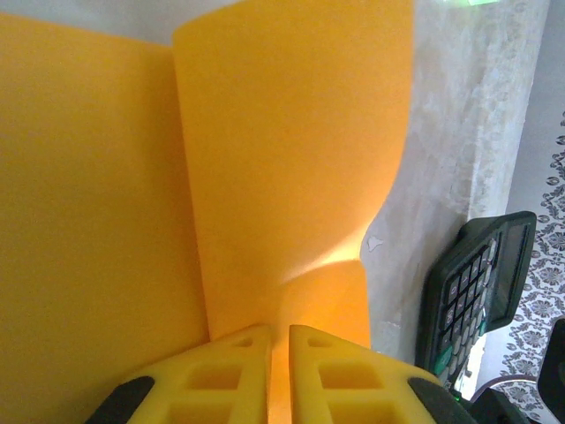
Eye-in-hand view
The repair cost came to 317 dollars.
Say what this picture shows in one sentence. It shows a close view of yellow gripper fingers at a bent orange sheet, with a dark calculator off to the right.
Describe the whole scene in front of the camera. Bright orange sheets lie on a pale, mottled surface, with one of them curving up near the yellow gripper fingers. A dark calculator sits to the right, next to an area with a dark floral pattern on a light background.
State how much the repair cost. The repair cost 317 dollars.
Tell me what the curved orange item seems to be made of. It seems to be made of paper or thin card.
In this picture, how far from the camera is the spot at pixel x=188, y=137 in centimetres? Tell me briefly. The depth of the spot at pixel x=188, y=137 is 6.7 cm.
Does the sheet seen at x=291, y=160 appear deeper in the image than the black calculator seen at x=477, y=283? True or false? false
